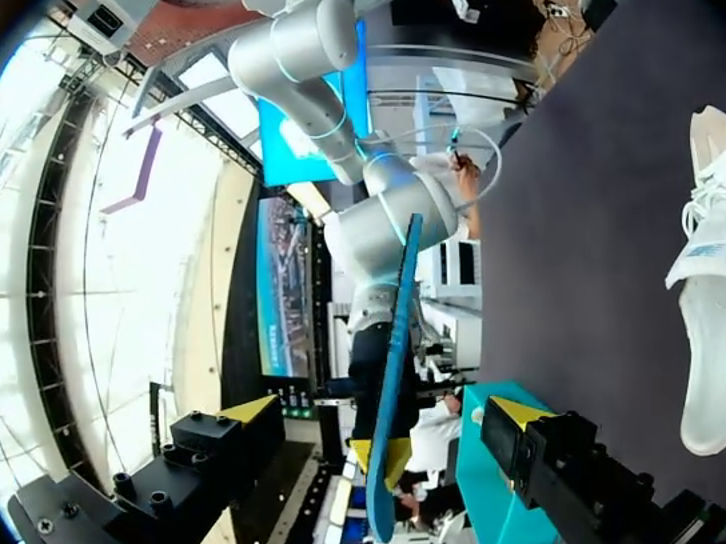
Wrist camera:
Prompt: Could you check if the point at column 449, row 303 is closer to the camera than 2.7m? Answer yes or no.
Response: no

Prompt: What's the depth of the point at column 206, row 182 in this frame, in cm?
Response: 481.9cm

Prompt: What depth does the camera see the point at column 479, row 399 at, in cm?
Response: 54.2cm

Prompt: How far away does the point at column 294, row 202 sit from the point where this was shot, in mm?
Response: 6641mm

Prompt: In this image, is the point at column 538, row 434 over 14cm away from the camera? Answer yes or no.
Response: no

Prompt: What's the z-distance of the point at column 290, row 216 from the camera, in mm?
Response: 6605mm

